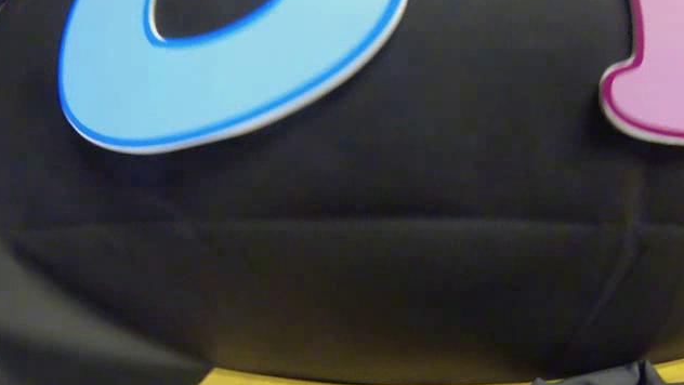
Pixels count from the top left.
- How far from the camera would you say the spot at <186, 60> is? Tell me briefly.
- In this image, the depth of the spot at <186, 60> is roughly 21.7 cm.
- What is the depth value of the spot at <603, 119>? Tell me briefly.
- The z-distance from the camera to the spot at <603, 119> is 16.8 cm.
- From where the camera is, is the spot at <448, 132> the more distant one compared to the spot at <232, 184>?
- No
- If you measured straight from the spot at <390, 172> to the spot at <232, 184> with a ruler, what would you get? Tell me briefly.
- A string stretched from the spot at <390, 172> to the spot at <232, 184> would measure 11.5 cm.
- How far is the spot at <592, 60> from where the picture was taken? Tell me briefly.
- From the lens, the spot at <592, 60> is about 15.8 cm away.
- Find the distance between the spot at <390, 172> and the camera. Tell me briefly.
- The depth of the spot at <390, 172> is 21.8 cm.
